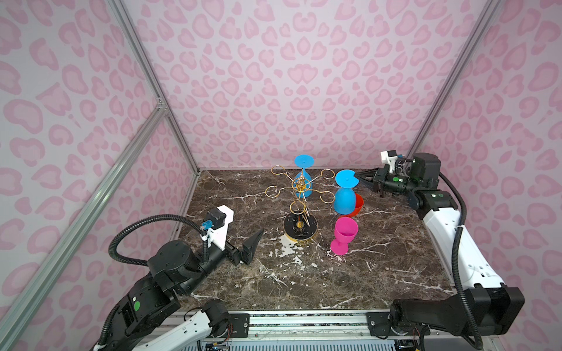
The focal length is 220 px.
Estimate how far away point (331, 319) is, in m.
0.768
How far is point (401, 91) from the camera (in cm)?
93.9
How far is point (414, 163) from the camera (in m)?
0.586
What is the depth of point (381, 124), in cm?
106.2
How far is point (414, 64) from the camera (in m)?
0.858
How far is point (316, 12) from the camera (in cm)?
74.8
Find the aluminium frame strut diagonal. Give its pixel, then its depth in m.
(70, 239), 0.532 m
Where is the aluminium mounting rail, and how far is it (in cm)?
(296, 324), 76.0 cm
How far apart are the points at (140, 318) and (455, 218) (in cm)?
66.3
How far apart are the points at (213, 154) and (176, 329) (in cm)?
83.8
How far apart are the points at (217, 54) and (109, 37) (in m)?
0.328
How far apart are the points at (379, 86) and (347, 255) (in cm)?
72.4
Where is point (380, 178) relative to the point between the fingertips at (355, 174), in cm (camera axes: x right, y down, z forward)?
4.4, 1.6, -9.2
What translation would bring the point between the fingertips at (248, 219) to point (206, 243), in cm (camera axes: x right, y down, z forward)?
-5.6, 2.5, -13.7
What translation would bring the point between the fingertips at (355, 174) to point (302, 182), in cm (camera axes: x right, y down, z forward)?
-17.0, 2.6, 3.9
